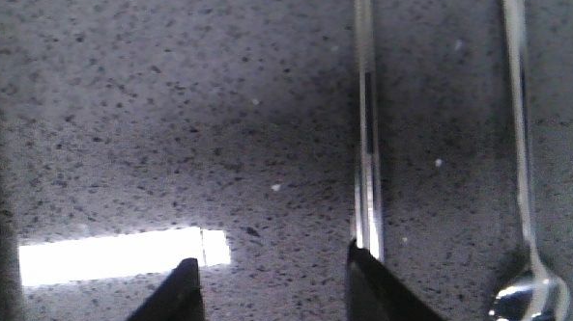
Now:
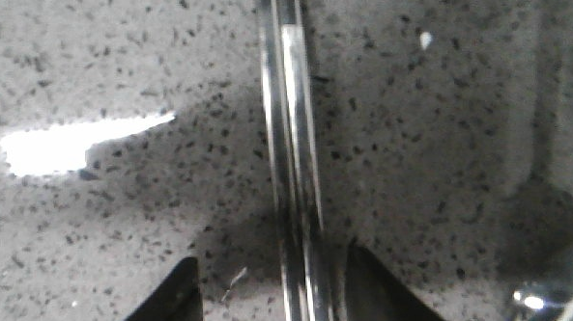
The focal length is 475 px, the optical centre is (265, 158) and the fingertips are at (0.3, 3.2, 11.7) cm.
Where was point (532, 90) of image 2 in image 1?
[494, 190]
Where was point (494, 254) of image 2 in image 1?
[480, 286]
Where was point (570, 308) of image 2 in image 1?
out of view
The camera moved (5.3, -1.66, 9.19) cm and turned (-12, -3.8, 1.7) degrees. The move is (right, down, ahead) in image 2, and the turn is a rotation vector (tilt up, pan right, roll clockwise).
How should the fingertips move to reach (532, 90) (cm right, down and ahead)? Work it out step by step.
In image 1: (494, 190)
Lens distortion: small
Without the rotation = (494, 190) rotated by (12, 3.8, -1.7) degrees = (536, 82)
Shift in y = 82 - 90 = -8 px, too small to triangulate
Depth ≈ 11.3 cm
Right of the camera = (x - centre x) * depth / focal length = (532 - 265) * 11.3 / 475 = 6.4 cm
Down from the camera = (y - centre y) * depth / focal length = (90 - 158) * 11.3 / 475 = -1.6 cm
From the fingertips = (right, down, depth) - fingertips = (6.4, -1.6, 11.3) - (0.3, 3.2, 11.7) = (6.1, -4.8, -0.4) cm
Between the fingers? no
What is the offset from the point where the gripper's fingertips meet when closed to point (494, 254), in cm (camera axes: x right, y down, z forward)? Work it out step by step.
In image 1: (480, 286)
Lens distortion: small
Without the rotation = (480, 286) rotated by (12, 3.8, -1.7) degrees = (514, 179)
Shift in y = 179 - 254 = -75 px
Pixels from centre = 179 - 158 = 21 px
Depth = (focal length * move down - pixels from centre * move ahead) / shift = (475 * (-1.66) - 21 * 9.19) / (-75) = (-788.5 - 192.99) / (-75) = -981.49 / (-75) = 13.1 cm
Right of the camera = (x - centre x) * depth / focal length = (494 - 265) * 13.1 / 475 = 6.3 cm
Down from the camera = (y - centre y) * depth / focal length = (254 - 158) * 13.1 / 475 = 2.6 cm
From the fingertips = (right, down, depth) - fingertips = (6.3, 2.6, 13.1) - (0.3, 3.2, 11.7) = (6.0, -0.6, 1.4) cm
Between the fingers? no
